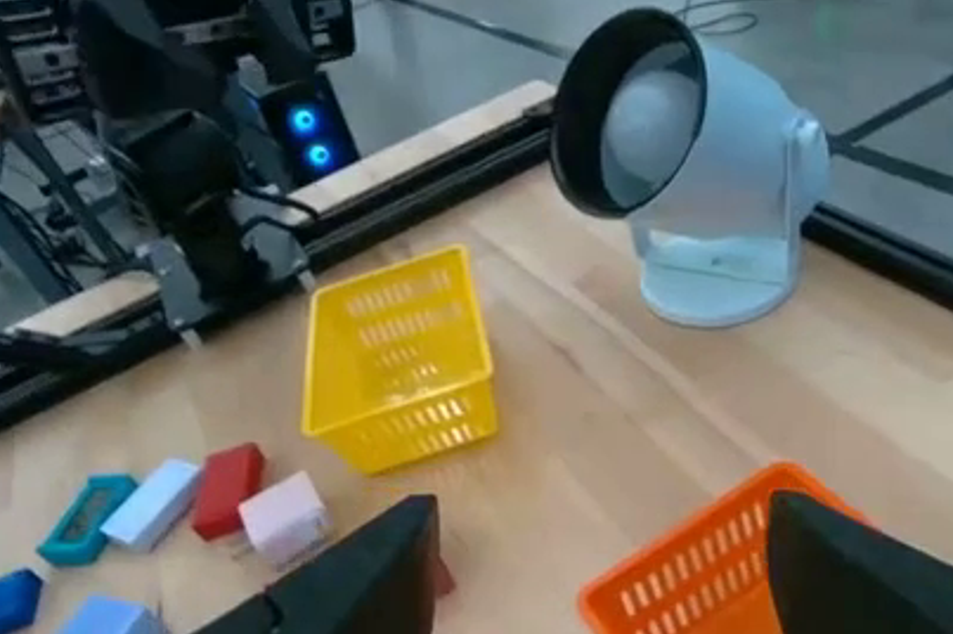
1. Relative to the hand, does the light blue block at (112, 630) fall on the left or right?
The light blue block at (112, 630) is positioned to the gripper's left.
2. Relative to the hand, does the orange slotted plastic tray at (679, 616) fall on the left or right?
The orange slotted plastic tray at (679, 616) is positioned to the gripper's right.
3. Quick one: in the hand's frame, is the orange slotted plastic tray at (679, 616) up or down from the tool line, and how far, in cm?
The TCP, moving up or down in the gripper's own frame to center on the orange slotted plastic tray at (679, 616), needs to go 15.1 cm down.
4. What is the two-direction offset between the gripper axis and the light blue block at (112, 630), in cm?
The sideways and vertical offset from the gripper's axis to the light blue block at (112, 630) is 23.2 cm left and 19.6 cm down.
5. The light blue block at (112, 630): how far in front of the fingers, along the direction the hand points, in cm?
Ignoring sideways offset, the light blue block at (112, 630) is ahead of the fingertips along the gripper's axis by 23.2 cm.
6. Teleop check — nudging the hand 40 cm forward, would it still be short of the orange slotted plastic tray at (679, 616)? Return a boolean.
False
